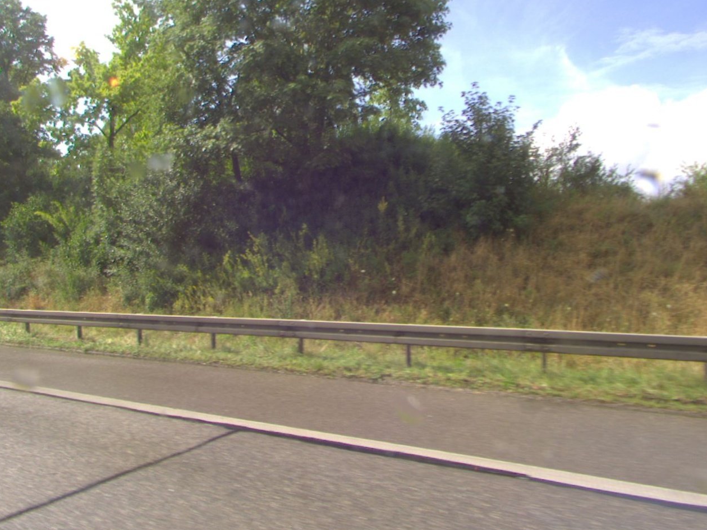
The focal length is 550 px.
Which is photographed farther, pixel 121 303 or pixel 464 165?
pixel 121 303

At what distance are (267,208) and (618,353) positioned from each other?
1174 centimetres

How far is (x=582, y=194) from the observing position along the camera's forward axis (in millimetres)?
15585

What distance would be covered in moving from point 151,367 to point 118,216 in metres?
10.3

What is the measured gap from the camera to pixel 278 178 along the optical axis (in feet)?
59.1

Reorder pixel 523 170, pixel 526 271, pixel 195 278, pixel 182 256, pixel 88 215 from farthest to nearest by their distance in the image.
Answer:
pixel 88 215, pixel 182 256, pixel 195 278, pixel 523 170, pixel 526 271

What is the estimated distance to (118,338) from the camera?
38.7 feet

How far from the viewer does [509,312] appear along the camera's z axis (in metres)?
12.1

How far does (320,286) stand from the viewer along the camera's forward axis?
14.1 meters

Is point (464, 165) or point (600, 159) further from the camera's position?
point (600, 159)

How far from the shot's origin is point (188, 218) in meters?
16.4

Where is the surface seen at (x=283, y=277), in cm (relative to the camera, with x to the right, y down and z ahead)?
(-185, 31, 1434)

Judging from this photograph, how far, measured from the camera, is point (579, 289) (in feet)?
41.0

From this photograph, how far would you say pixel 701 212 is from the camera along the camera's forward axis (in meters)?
14.4

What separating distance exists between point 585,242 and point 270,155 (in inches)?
319

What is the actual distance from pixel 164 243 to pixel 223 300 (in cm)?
341

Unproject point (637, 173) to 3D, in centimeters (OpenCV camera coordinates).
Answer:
(793, -249, 1655)

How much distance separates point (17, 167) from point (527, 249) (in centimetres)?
2095

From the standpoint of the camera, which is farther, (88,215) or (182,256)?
(88,215)

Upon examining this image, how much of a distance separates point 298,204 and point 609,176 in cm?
865

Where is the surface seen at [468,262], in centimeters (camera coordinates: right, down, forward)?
(278, -5, 1388)

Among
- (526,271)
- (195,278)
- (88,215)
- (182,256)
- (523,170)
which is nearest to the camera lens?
(526,271)

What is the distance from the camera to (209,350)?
10473mm
